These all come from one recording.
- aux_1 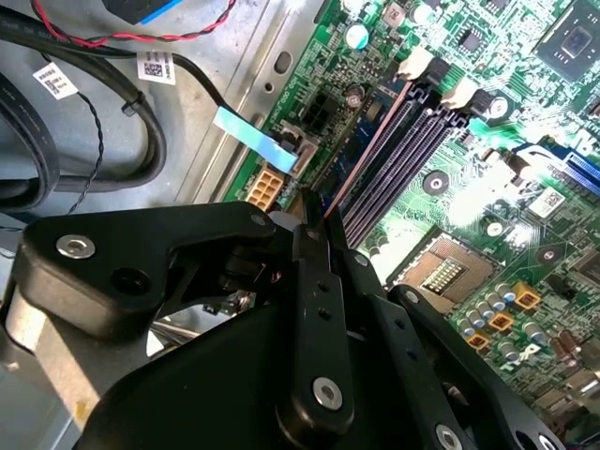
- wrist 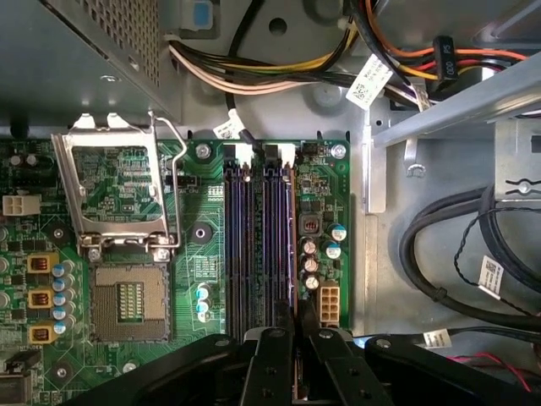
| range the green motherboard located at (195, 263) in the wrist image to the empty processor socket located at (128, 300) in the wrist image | 4.1 cm |
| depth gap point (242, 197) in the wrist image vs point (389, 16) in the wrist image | 3.3 cm |
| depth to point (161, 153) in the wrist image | 17.3 cm |
